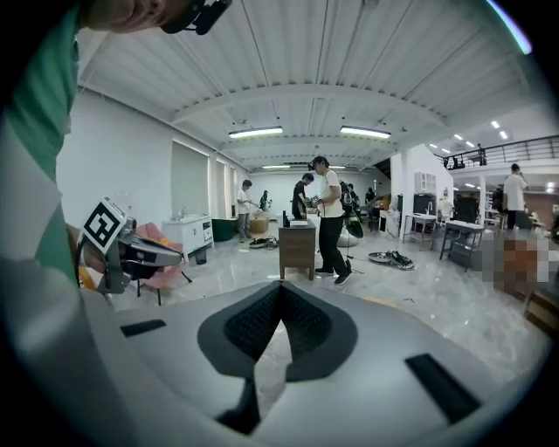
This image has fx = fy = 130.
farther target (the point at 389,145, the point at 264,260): the point at 389,145
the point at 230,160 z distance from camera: 4.50 metres
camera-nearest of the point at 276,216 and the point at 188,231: the point at 188,231
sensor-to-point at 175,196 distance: 2.43 metres
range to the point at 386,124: 2.25 metres
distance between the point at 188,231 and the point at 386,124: 4.94 metres
